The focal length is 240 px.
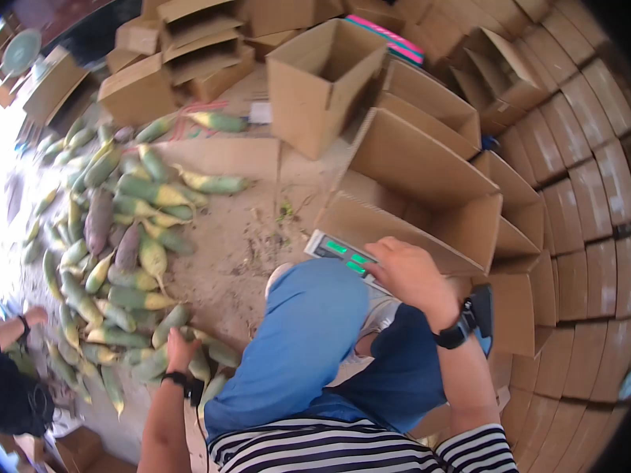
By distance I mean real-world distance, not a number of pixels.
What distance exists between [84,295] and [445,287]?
0.888 m

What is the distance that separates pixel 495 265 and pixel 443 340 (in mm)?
539

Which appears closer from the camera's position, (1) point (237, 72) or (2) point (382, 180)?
(2) point (382, 180)

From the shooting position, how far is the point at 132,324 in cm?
48.3

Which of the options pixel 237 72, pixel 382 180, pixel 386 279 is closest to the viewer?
pixel 386 279

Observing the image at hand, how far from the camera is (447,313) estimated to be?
26.8 cm

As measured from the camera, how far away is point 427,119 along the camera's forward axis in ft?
1.778

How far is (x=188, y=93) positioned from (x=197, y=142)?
1.076 feet

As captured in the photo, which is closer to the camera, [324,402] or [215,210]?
[324,402]

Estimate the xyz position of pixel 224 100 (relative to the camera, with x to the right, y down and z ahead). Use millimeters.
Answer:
(-346, -535, 793)

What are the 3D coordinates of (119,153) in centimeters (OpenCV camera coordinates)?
(-68.1, -30.2, 61.1)

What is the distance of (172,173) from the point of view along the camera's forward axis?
25.85 inches

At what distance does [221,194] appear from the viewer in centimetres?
70.3

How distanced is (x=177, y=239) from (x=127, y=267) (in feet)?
0.583

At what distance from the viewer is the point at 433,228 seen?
65.3 centimetres

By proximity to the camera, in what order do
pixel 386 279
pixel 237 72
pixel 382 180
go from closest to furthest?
pixel 386 279
pixel 382 180
pixel 237 72

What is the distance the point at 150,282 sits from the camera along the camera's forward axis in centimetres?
58.4

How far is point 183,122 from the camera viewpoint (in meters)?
0.736

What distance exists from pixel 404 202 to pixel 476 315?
1.518ft

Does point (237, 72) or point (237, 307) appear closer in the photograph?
point (237, 307)

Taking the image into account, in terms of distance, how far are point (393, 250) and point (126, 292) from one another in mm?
666

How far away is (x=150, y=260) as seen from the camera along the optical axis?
57.6cm

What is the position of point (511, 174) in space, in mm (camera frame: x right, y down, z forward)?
(683, -212, 615)
